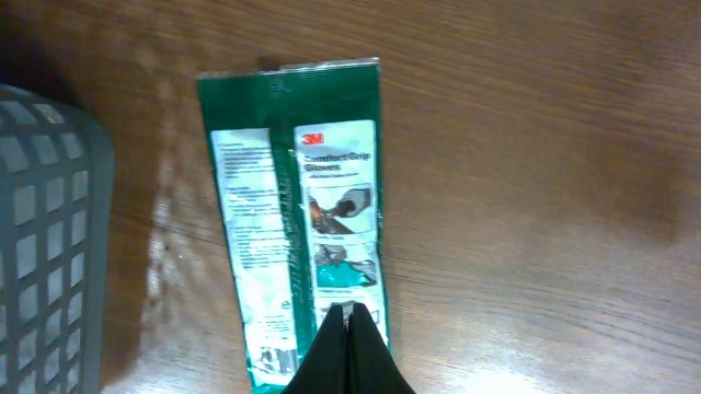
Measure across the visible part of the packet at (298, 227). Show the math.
Actual size ≈ 13.3 cm
Edge pixels: (225, 235), (381, 219)
Apparent size = √((381 - 225)² + (235 - 219)²) = 157 px
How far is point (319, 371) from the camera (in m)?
0.06
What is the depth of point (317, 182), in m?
0.28
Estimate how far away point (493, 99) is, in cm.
26.5
